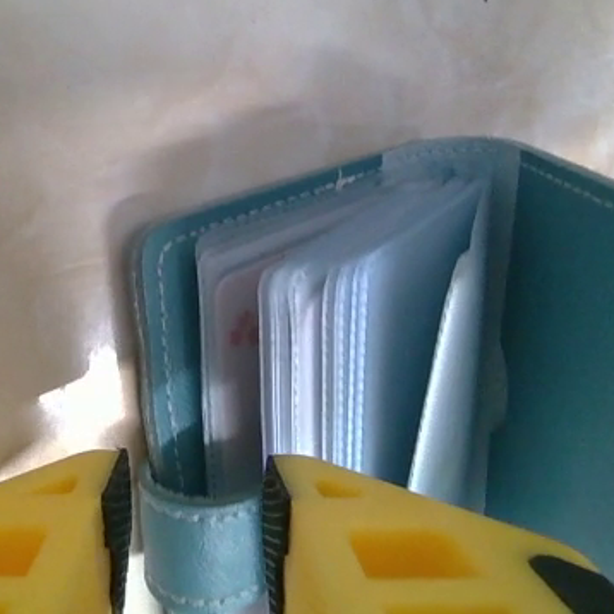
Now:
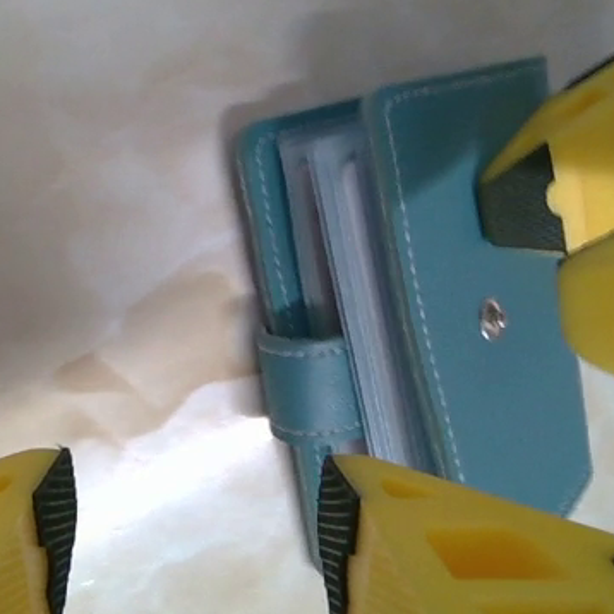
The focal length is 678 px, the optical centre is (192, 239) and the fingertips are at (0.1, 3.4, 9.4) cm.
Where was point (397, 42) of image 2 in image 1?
[417, 75]
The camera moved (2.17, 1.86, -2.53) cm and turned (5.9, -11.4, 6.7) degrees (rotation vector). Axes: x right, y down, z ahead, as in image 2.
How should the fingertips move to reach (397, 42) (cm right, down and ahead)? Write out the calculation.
Same point in image 1: (417, 75)
Lens distortion: small
With the camera's turn undone = (417, 75) rotated by (-5.9, 11.4, -6.7) degrees = (553, 102)
Parallax in x = 553 − 397 = 156 px
Pixels from centre = 553 − 192 = 361 px
Depth = (focal length × move right − pixels from centre × move ahead) ÷ parallax = (678 × 2.17 − 361 × (-2.53)) ÷ 156 = (1471.26 − (-913.33)) ÷ 156 = 2384.59 ÷ 156 = 15.3 cm
Right of the camera = (x − centre x) × depth ÷ focal length = (397 − 192) × 15.3 ÷ 678 = 4.6 cm
Down from the camera = (y − centre y) × depth ÷ focal length = (42 − 239) × 15.3 ÷ 678 = -4.4 cm
From the fingertips = (right, down, depth) − fingertips = (4.6, -4.4, 15.3) − (0.1, 3.4, 9.4) = (4.5, -7.8, 5.9) cm
Is that point where the fingertips would close? no
